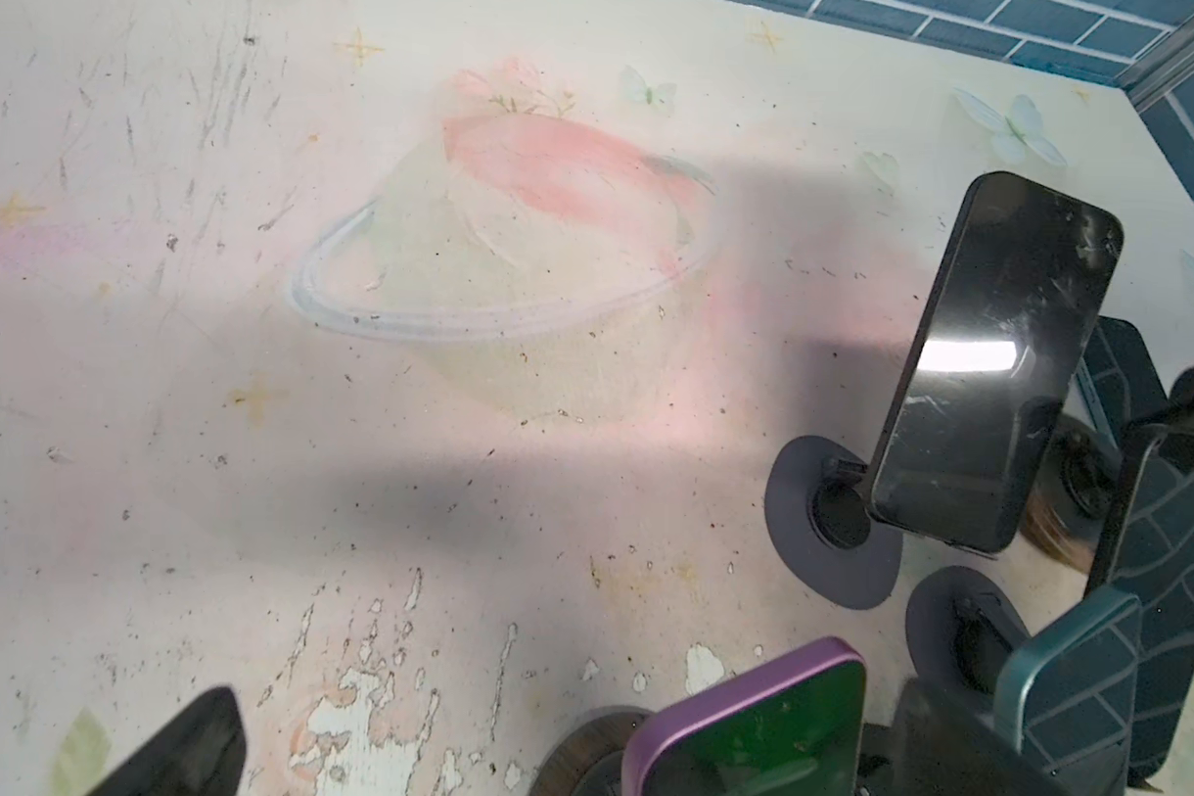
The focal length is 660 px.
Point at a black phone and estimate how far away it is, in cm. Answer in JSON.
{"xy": [1022, 282], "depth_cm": 27.8}
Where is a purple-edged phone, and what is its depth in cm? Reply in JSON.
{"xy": [735, 763], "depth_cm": 16.0}
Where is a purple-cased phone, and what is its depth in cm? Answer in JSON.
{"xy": [735, 694], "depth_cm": 15.9}
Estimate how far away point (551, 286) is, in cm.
37.0
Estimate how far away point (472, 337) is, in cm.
34.1
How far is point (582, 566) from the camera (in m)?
0.306
